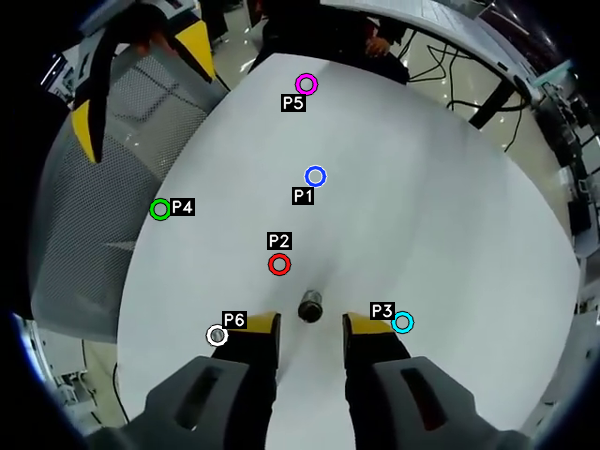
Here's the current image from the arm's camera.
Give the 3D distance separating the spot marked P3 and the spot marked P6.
7.1 inches.
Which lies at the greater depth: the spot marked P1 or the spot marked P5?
The spot marked P5.
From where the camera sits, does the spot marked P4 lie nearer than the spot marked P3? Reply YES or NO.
NO.
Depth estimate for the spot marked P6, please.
6.3 inches.
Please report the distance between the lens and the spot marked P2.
6.9 inches.
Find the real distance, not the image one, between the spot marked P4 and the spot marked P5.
9.9 inches.
